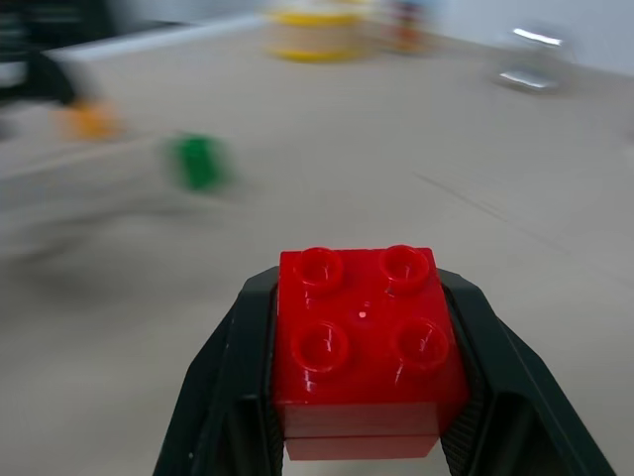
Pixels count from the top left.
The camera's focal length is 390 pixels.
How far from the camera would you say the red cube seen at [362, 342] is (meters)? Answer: ~0.065 meters
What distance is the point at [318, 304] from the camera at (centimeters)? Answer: ~7.0 centimeters
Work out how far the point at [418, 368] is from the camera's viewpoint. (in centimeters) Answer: ~6.0 centimeters
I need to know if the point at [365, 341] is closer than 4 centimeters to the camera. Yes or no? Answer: no
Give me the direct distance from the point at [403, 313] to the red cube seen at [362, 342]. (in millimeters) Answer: ~9 millimeters
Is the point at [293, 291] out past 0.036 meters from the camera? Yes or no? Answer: yes
